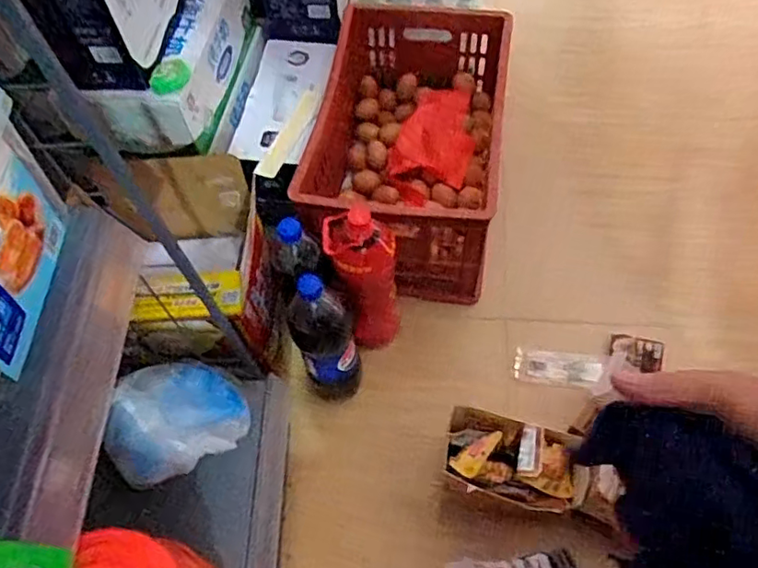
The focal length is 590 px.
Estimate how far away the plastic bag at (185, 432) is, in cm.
72.5
